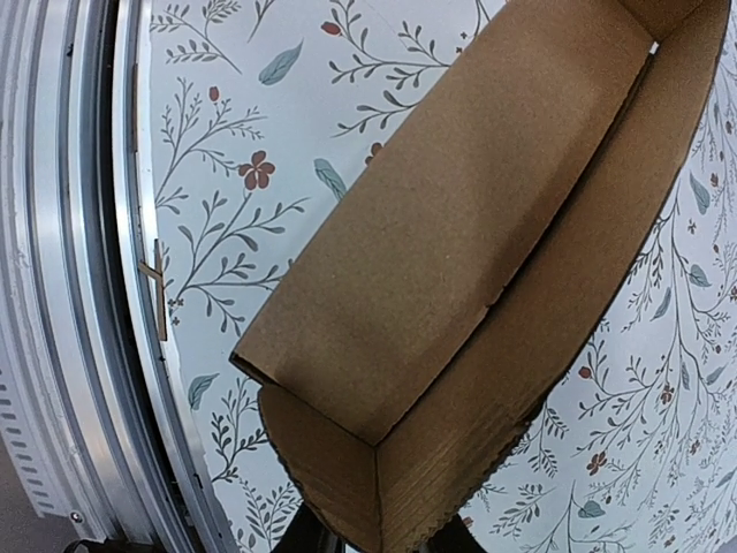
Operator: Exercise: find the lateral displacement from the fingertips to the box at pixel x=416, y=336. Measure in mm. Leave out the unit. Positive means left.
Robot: -11
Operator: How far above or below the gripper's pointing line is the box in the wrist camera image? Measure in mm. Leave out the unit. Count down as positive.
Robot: -28
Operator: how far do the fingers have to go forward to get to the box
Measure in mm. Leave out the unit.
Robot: 25
